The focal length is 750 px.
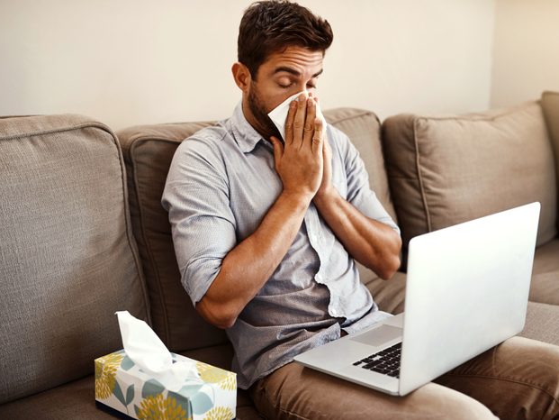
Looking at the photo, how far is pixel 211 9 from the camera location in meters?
2.02

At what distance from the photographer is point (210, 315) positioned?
4.73ft

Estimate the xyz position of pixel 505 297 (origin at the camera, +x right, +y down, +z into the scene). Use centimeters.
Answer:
(42, 16, 138)

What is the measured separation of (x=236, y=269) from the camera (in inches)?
56.0

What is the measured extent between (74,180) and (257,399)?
0.56 metres

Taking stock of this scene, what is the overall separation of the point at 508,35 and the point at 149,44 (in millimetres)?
1680

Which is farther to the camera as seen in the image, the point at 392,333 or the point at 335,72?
the point at 335,72

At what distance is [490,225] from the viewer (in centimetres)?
127

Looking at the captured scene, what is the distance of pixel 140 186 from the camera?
1609 millimetres

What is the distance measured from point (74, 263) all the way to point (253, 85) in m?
0.54

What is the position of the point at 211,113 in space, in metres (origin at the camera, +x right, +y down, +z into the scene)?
(-0.19, -0.27, 2.08)

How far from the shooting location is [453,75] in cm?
290

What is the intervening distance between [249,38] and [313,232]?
1.43ft

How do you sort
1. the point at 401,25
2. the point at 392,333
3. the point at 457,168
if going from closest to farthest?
the point at 392,333
the point at 457,168
the point at 401,25

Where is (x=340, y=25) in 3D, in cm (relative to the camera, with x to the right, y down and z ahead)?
(19, -59, 239)

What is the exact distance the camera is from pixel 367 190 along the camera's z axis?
5.92ft

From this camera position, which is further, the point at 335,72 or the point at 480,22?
the point at 480,22

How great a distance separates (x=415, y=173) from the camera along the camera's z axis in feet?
7.12

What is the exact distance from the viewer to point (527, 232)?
1.38 meters

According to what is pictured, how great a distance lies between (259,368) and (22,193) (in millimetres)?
562

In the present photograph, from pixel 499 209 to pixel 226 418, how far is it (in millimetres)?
1328

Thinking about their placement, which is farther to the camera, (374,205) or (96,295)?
(374,205)

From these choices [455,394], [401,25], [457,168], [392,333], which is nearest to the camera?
[455,394]
